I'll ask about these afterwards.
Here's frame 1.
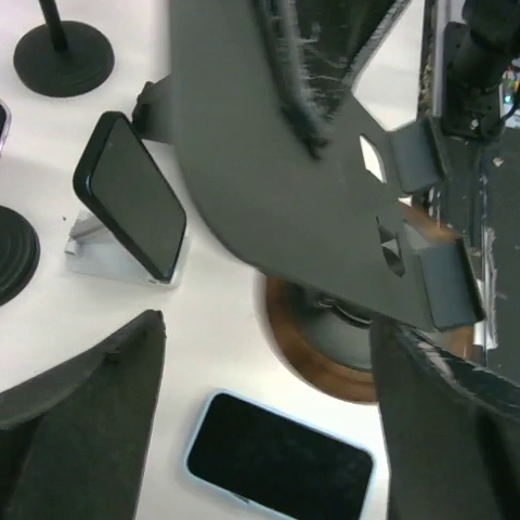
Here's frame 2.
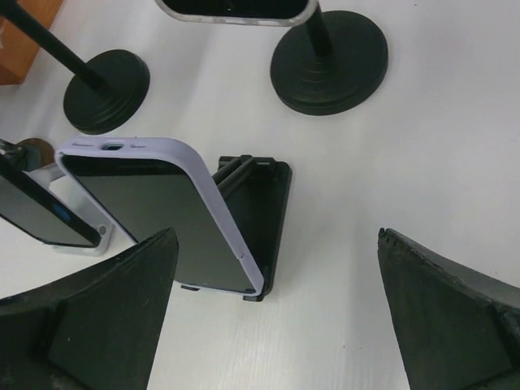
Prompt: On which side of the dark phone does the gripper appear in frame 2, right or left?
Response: Right

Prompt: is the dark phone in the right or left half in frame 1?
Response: Left

